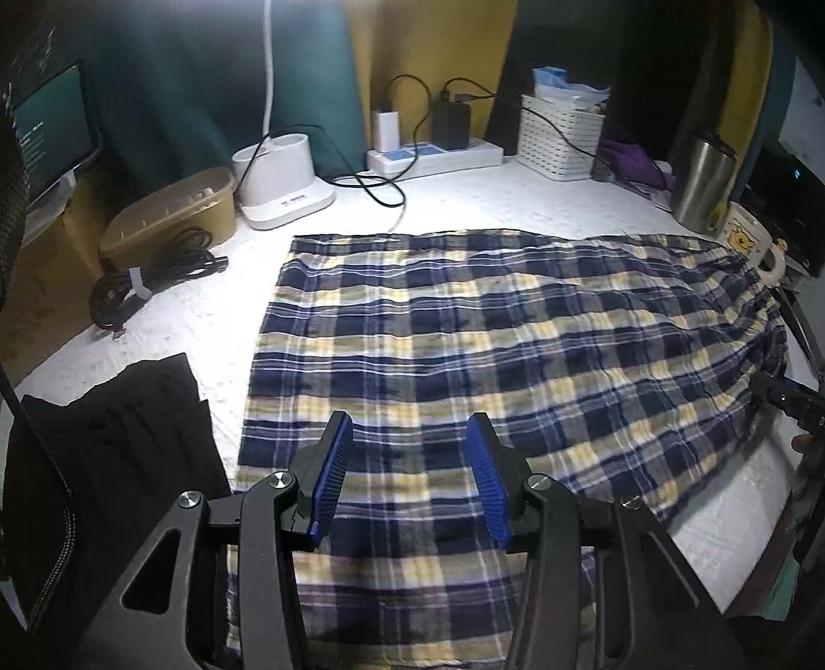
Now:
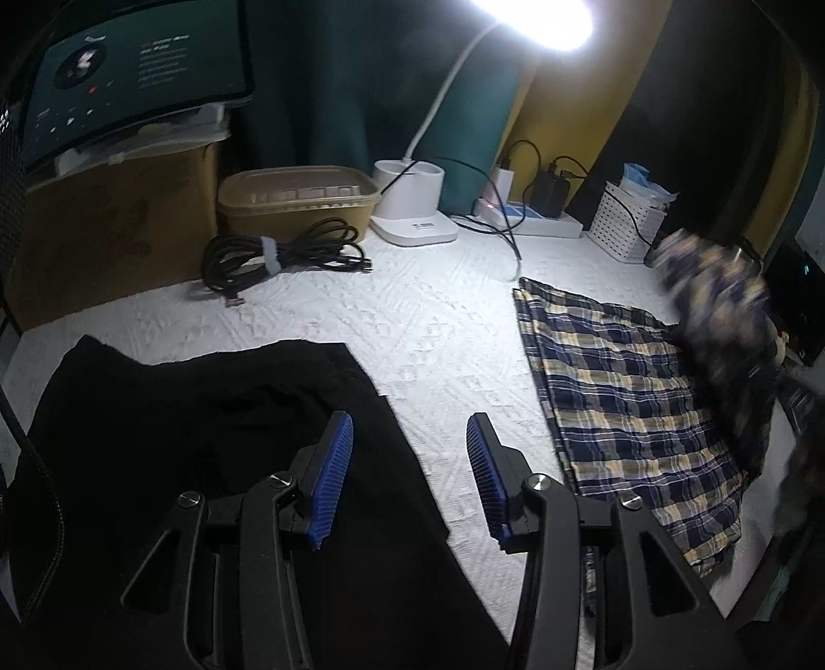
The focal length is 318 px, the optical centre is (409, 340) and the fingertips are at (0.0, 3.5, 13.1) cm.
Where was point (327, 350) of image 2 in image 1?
[164, 365]
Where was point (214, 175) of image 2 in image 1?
[92, 227]
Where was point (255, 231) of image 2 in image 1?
[129, 263]
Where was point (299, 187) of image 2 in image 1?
[161, 208]
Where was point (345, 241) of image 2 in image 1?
[202, 247]
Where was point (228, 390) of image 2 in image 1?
[93, 415]
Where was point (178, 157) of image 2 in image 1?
[44, 236]
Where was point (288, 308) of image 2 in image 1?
[151, 328]
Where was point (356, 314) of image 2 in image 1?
[200, 319]
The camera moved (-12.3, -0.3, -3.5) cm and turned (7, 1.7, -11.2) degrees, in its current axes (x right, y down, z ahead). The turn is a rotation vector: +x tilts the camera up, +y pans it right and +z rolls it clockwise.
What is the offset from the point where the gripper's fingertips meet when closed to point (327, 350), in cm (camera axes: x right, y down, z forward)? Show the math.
Same point in image 1: (164, 365)
Lens distortion: too large to triangulate
Depth by eye ≈ 19.7 cm
Right of the camera = (x − centre x) × depth / focal length = (327 − 409) × 19.7 / 318 = -5.1 cm
Down from the camera = (y − centre y) × depth / focal length = (350 − 340) × 19.7 / 318 = 0.6 cm
Offset = (right, down, depth) − fingertips = (-5.1, 0.6, 19.7) − (0.0, 3.5, 13.1) = (-5.1, -2.9, 6.6) cm
Is that point where the fingertips would close? no
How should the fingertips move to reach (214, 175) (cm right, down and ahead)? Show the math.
Same point in image 1: (92, 227)
Lens distortion: too large to triangulate
Depth by eye ≈ 19.5 cm
Right of the camera ≈ -15.8 cm
Down from the camera ≈ -13.3 cm
Offset = (right, down, depth) − fingertips = (-15.8, -13.3, 19.5) − (0.0, 3.5, 13.1) = (-15.8, -16.8, 6.4) cm
Is that point where the fingertips would close? no
